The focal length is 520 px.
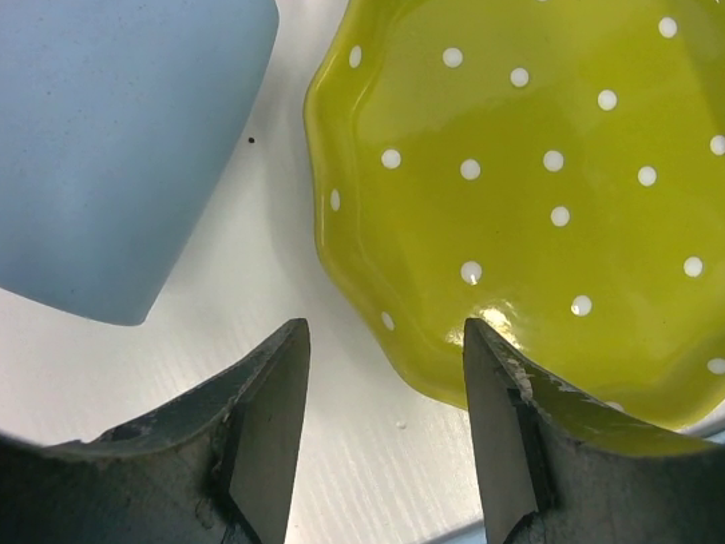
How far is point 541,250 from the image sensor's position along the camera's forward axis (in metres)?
0.192

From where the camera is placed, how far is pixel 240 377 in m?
0.102

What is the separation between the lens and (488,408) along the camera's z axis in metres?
0.108

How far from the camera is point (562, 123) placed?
191 millimetres

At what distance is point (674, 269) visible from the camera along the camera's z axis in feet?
0.635

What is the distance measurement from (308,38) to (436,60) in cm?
4.8

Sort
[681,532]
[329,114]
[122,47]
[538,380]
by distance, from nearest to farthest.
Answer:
[681,532] → [538,380] → [122,47] → [329,114]

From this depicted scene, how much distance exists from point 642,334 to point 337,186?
12.9 cm

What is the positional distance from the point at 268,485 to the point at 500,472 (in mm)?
44

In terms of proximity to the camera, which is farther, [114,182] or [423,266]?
[423,266]

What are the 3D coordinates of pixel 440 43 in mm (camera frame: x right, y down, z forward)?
(29, -85, 189)

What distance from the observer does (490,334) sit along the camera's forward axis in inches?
4.95

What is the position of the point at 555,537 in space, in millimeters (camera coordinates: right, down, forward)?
(25, 35, 66)

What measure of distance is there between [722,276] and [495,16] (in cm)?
13.3

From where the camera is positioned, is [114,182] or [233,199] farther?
[233,199]

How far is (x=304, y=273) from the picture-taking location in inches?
7.49

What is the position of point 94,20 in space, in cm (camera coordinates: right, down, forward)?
(-6.4, -6.0, 12.6)

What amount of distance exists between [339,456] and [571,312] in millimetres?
102

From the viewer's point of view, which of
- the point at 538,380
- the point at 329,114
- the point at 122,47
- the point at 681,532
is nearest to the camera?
the point at 681,532

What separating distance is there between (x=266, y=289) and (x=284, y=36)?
9.2cm

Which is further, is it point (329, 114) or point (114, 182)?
point (329, 114)

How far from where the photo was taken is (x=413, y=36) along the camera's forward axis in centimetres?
18.9

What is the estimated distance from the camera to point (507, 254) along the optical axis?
19.2cm
